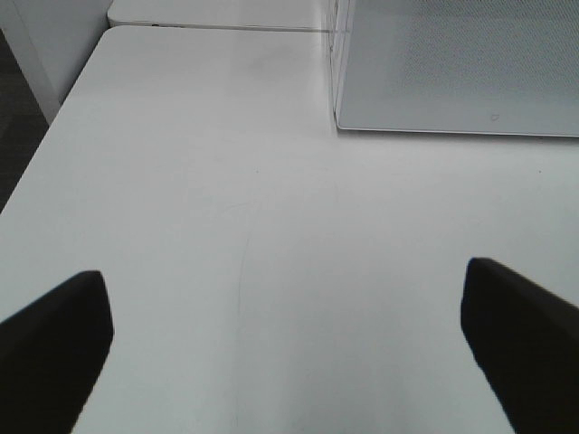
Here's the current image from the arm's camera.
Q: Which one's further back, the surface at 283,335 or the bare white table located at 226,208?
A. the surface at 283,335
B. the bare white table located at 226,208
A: B
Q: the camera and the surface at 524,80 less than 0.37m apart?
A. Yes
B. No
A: B
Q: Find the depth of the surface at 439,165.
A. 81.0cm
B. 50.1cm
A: B
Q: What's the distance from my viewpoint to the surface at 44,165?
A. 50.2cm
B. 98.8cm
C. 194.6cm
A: A
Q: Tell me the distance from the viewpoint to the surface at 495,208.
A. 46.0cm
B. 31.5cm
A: A
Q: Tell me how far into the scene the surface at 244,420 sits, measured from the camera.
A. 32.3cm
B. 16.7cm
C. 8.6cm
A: A
